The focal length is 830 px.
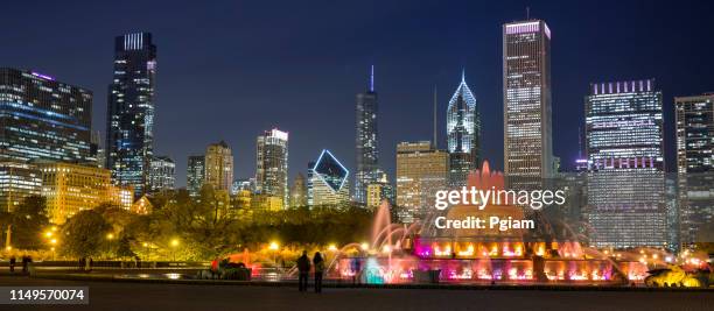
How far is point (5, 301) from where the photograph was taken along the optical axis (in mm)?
26281

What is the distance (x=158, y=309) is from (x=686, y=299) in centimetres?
1947

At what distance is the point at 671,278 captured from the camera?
42094 mm

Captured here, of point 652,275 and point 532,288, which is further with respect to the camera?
point 652,275

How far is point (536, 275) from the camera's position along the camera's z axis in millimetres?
50719

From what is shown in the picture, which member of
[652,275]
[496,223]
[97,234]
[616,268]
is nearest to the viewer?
[652,275]

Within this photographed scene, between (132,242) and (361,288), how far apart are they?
155 feet

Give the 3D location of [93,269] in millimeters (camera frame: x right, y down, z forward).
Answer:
(-21052, 9149, 66250)

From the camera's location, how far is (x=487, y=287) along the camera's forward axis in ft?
120

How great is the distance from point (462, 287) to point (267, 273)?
977 inches

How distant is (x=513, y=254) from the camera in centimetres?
5934

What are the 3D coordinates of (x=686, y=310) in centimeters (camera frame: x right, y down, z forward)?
(1047, 493, 2630)

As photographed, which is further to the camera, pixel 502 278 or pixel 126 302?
pixel 502 278

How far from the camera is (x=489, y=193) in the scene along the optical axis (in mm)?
65125

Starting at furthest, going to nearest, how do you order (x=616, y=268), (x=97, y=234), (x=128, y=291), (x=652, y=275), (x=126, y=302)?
(x=97, y=234) > (x=616, y=268) > (x=652, y=275) > (x=128, y=291) > (x=126, y=302)

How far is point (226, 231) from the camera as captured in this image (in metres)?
75.8

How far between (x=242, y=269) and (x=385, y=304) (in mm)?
18300

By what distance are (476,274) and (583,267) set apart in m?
6.70

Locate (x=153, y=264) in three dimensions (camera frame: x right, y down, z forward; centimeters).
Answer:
(-1841, 992, 7488)

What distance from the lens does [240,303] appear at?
26906 mm

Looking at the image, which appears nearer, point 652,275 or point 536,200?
point 652,275

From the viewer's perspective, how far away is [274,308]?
25312 millimetres

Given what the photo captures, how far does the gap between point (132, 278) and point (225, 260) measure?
6.05m
